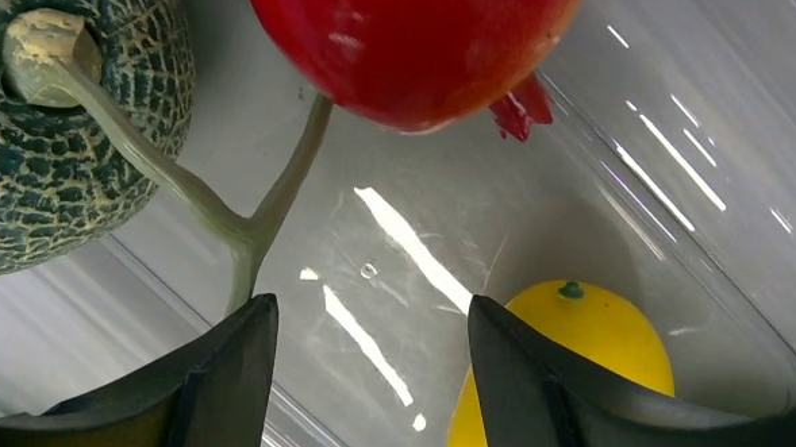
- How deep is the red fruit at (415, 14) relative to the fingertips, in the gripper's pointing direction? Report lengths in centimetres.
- approximately 1.1 centimetres
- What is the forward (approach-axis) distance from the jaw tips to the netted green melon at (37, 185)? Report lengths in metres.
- approximately 0.011 metres
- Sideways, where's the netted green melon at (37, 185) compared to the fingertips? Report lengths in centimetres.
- 8.1 centimetres left
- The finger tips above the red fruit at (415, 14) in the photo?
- no
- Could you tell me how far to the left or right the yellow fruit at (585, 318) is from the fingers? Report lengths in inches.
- 2.4 inches right
